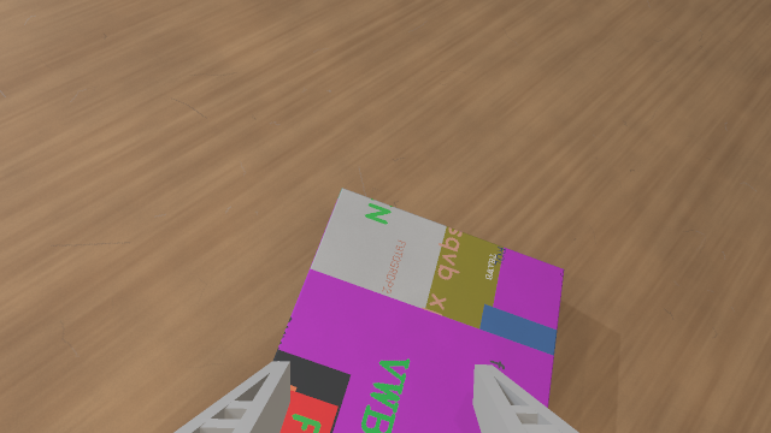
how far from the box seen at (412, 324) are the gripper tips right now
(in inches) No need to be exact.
4 in.

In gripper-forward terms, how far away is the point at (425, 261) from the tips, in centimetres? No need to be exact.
Around 11 cm forward.

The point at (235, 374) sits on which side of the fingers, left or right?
Left, I think.

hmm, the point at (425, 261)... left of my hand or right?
Should be right.

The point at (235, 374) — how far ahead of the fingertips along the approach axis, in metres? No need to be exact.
Looks like 0.09 m.

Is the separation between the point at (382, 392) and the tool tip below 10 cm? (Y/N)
Y

